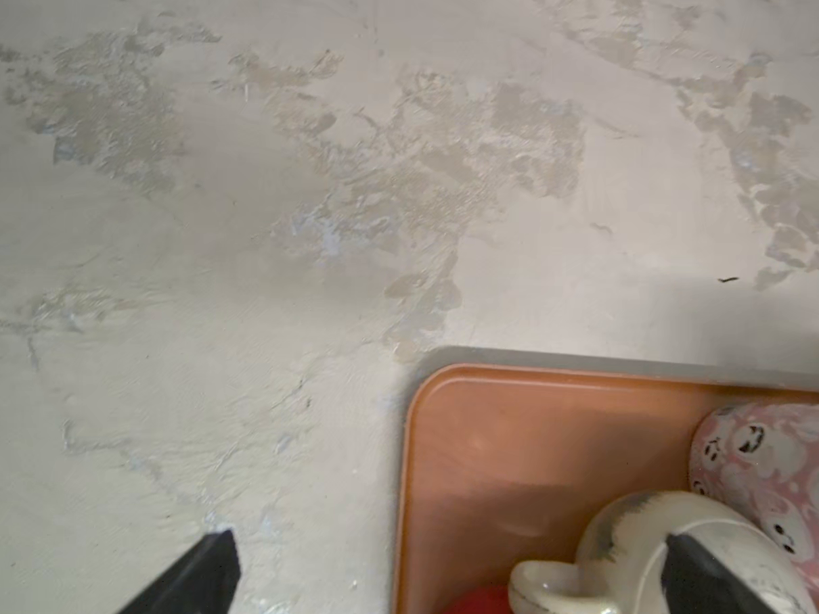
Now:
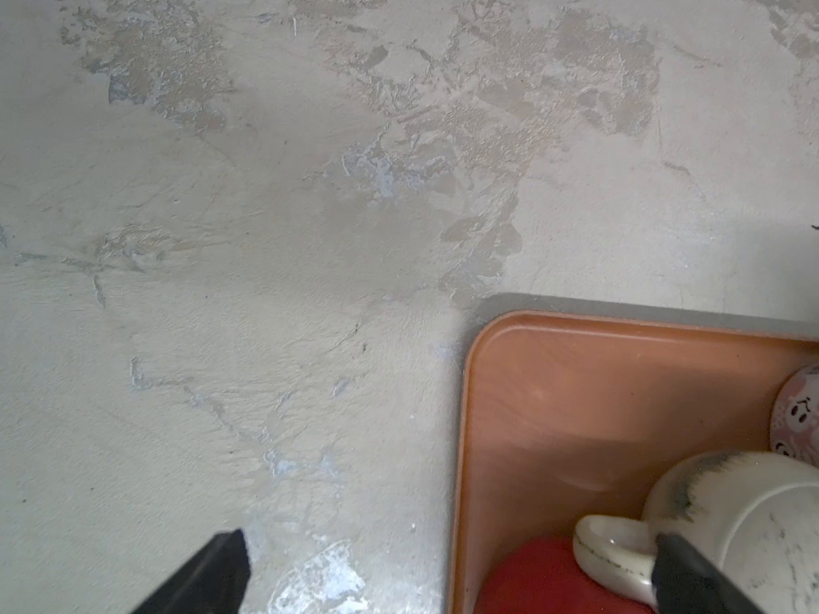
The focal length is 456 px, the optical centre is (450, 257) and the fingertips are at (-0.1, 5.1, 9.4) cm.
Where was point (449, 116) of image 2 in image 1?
[393, 179]
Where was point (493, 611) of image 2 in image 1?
out of view
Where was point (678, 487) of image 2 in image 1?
[604, 529]
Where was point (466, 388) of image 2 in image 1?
[408, 440]
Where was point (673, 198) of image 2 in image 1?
[598, 255]
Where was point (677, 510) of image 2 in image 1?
[602, 551]
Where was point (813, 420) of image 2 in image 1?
[722, 458]
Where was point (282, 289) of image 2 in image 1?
[226, 346]
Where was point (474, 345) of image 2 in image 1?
[416, 397]
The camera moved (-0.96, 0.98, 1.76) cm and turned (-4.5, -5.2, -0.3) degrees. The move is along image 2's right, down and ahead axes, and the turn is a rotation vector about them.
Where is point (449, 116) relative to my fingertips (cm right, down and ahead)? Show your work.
Same point in image 1: (393, 179)
Lens distortion: small, but non-square pixels can throw off triangulation
Depth by eye ≈ 28.8 cm
Right of the camera ≈ -0.1 cm
Down from the camera ≈ -8.3 cm
Offset = (right, down, depth) - fingertips = (-0.1, -8.3, 28.8) - (-0.1, 5.1, 9.4) = (0.0, -13.4, 19.4) cm
If I closed now, would that point be between the fingertips? no
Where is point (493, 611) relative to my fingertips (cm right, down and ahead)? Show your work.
Same point in image 1: out of view, so can't triangulate
Depth by eye ≈ 21.2 cm
Right of the camera ≈ 2.0 cm
Down from the camera ≈ 15.5 cm
Offset = (right, down, depth) - fingertips = (2.0, 15.5, 21.2) - (-0.1, 5.1, 9.4) = (2.1, 10.4, 11.8) cm
If I closed now, would that point be between the fingertips? no
